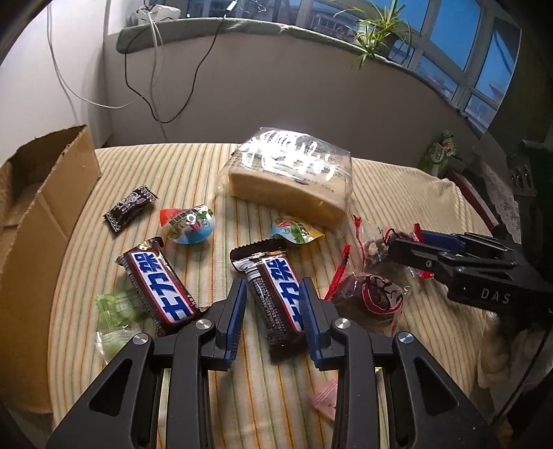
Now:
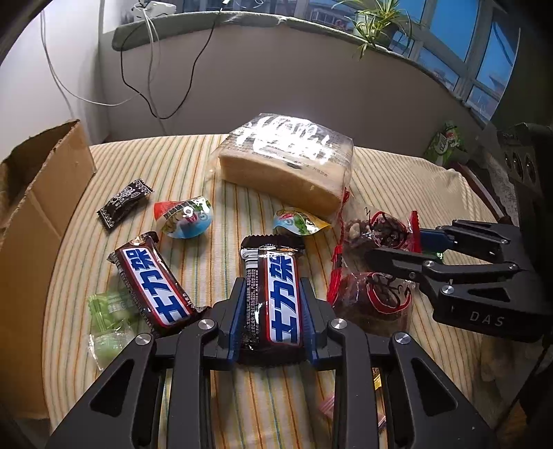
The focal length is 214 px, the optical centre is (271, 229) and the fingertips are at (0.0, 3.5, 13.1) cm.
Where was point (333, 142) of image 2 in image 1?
[334, 157]
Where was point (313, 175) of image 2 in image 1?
[320, 191]
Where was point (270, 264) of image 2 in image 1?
[270, 270]
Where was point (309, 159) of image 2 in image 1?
[316, 176]
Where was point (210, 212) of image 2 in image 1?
[212, 220]
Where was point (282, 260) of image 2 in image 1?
[278, 263]
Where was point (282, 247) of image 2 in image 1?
[270, 252]
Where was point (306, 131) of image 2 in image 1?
[309, 147]
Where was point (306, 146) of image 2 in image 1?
[311, 163]
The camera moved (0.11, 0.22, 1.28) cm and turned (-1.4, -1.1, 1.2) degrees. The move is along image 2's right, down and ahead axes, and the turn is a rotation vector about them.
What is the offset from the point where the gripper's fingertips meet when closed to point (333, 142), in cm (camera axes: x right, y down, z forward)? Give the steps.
Match in image 1: (334, 157)
Lens distortion: small
Corrected for the turn = (334, 157) rotated by (1.4, 1.1, -1.2) degrees = (337, 149)
Parallax in y = 149 - 142 = 7 px, too small to triangulate
Depth by eye ≈ 17.9 cm
Right of the camera ≈ 5.7 cm
Down from the camera ≈ -8.0 cm
From the fingertips = (right, down, depth) - fingertips = (5.7, -8.0, 17.9) - (0.0, 3.5, 13.1) = (5.7, -11.5, 4.8) cm
Between the fingers? no
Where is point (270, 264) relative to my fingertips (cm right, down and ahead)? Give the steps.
Match in image 1: (270, 270)
Lens distortion: small
Corrected for the turn = (270, 270) rotated by (1.4, 1.1, -1.2) degrees = (275, 265)
Parallax in x = 275 - 270 = 5 px, too small to triangulate
Depth by eye ≈ 11.7 cm
Right of the camera = (x - centre x) * depth / focal length = (270 - 271) * 11.7 / 214 = -0.1 cm
Down from the camera = (y - centre y) * depth / focal length = (264 - 229) * 11.7 / 214 = 1.9 cm
From the fingertips = (right, down, depth) - fingertips = (-0.1, 1.9, 11.7) - (0.0, 3.5, 13.1) = (-0.1, -1.6, -1.4) cm
Between the fingers? no
